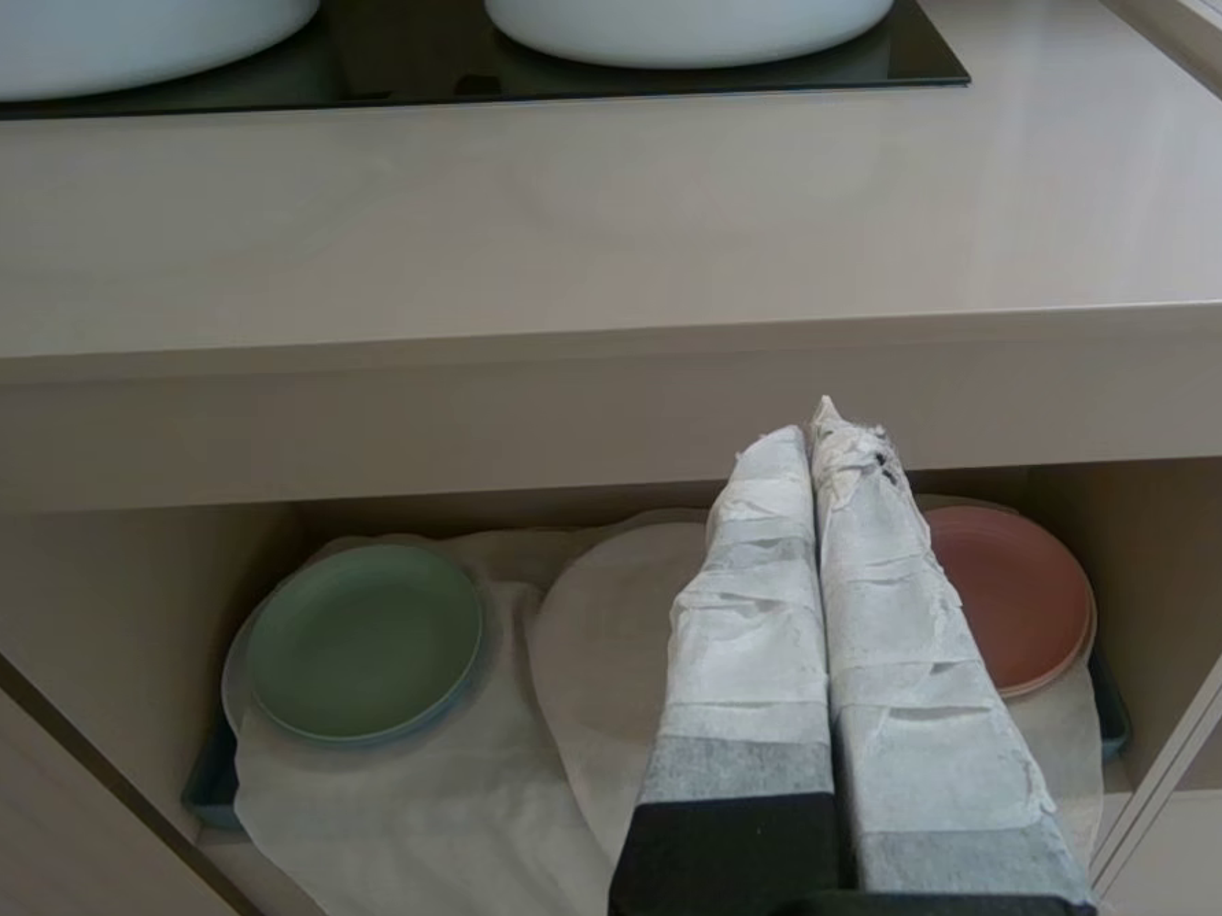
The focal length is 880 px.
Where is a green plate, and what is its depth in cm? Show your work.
Location: (365, 635)
Endpoints: (247, 671), (481, 620)
Size in pixels = sqrt((481 - 247)^2 + (671 - 620)^2) = 239 px
Actual size: about 19.4 cm
Distance = focal length * actual size / size in pixels = 880 * 19.4 / 239 = 71.4 cm
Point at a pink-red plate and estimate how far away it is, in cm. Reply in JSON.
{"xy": [1016, 577], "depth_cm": 75.0}
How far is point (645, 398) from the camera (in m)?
0.397
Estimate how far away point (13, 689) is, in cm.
54.3
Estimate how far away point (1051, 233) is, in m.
0.423
